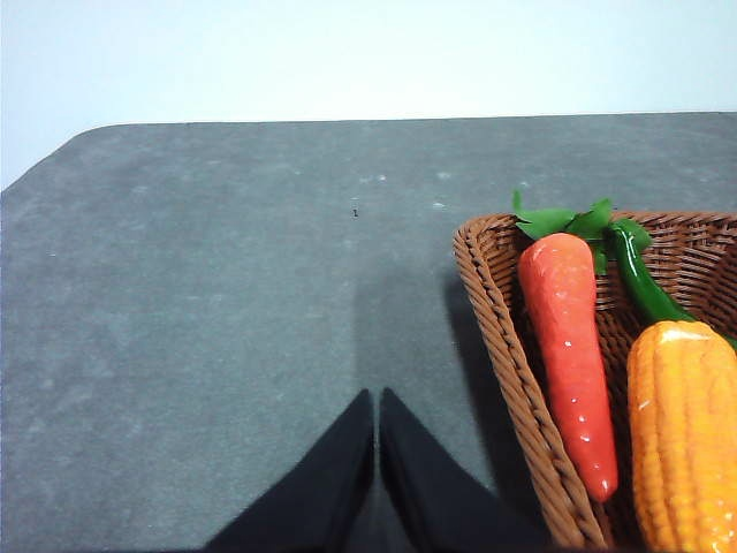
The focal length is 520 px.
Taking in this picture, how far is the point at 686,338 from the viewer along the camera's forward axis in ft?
0.785

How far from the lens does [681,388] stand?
21.4 centimetres

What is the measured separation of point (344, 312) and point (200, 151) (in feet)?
1.218

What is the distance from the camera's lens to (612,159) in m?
0.590

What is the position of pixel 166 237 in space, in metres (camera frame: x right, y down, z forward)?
(-0.180, -0.031, 0.436)

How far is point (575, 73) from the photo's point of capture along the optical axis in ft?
2.307

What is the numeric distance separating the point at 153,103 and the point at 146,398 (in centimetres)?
52.2

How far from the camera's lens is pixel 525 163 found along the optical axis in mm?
584

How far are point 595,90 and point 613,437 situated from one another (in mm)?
617

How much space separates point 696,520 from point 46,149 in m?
0.811

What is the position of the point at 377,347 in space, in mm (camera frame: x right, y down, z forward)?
(-4, 44, 323)

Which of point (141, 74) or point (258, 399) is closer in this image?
point (258, 399)

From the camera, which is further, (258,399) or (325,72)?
(325,72)

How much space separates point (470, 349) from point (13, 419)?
0.827ft

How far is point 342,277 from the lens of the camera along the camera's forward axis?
0.390 meters

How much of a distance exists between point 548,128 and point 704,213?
391 millimetres

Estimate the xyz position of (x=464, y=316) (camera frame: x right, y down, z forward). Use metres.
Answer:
(0.054, 0.027, 0.349)

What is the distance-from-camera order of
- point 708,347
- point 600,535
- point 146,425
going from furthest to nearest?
1. point 146,425
2. point 708,347
3. point 600,535

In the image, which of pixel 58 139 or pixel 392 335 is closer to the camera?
pixel 392 335

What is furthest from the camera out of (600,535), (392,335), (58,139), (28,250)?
(58,139)

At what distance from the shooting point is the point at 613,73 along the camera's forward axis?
70.8 centimetres

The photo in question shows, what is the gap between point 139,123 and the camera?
2.310ft

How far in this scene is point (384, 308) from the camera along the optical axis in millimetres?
357
